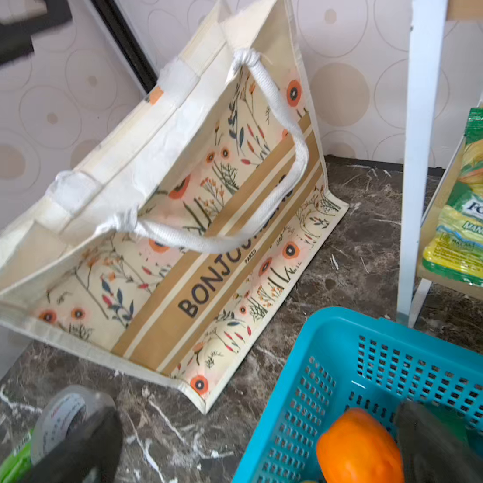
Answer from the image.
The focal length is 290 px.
(1) Suppose the robot is aiming for the white handle but is positioned above the fruit near (360,459) by mistake. To fix this, should it move left or right?
Solution: left
(2) In a top-bottom mirrored copy of this photo, which side shows the white handle, right or left?
Solution: left
(3) A horizontal line sweeps down the photo from the top edge. Which of the fruit near (360,459) or the white handle does it touch first?
Solution: the white handle
